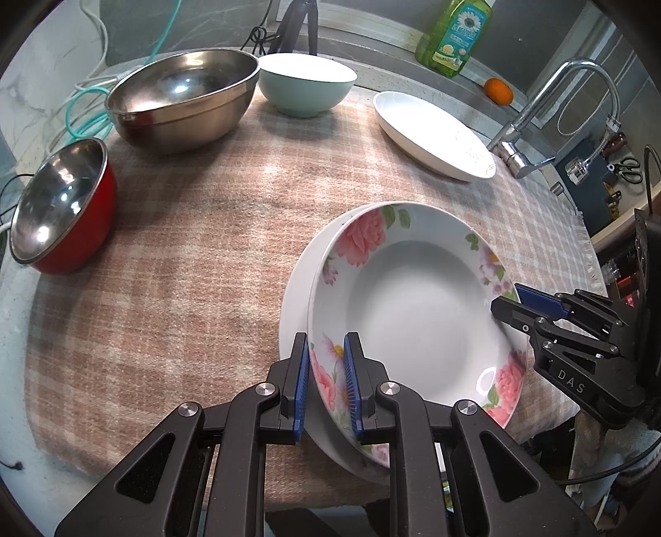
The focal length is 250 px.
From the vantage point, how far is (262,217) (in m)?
0.18

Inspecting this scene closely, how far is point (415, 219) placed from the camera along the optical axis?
6.71 inches

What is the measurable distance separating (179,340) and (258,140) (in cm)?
18.8

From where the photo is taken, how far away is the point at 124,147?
0.583 ft

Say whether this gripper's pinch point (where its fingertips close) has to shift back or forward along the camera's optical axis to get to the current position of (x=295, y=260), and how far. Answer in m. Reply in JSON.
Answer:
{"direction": "forward", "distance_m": 0.047}

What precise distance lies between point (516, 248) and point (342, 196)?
0.749 ft

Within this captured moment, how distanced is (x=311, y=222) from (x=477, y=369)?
17.1cm

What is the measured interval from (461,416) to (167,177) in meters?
0.25

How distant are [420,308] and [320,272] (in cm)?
8.8

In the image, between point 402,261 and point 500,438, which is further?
point 402,261

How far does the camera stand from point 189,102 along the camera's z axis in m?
0.12

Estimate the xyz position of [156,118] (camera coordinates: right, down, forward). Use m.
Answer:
(-0.117, -0.108, 0.121)

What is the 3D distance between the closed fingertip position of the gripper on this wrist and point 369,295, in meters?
0.04

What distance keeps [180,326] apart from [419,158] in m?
0.26

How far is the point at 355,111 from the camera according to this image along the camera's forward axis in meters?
0.28

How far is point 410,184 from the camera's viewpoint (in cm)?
23.4

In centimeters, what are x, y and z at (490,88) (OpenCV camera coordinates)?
(37.2, -42.0, 36.4)

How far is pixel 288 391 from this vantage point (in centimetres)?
7.9

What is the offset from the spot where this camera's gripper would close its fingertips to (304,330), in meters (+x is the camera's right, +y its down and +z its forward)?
(-0.011, -0.007, -0.007)

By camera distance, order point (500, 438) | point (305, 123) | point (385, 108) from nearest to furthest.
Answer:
point (500, 438) → point (305, 123) → point (385, 108)

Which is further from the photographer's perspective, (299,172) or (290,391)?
(299,172)

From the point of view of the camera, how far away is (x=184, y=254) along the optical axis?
15.7cm

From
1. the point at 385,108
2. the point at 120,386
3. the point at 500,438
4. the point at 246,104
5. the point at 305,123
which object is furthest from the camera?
the point at 385,108

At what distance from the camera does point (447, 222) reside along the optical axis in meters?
0.17

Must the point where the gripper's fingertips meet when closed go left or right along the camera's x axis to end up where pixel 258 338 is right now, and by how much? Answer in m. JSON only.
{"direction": "left", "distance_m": 0.041}

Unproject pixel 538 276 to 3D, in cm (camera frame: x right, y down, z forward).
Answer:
(27.6, 0.3, 24.6)

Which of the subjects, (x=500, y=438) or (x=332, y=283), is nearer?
(x=500, y=438)
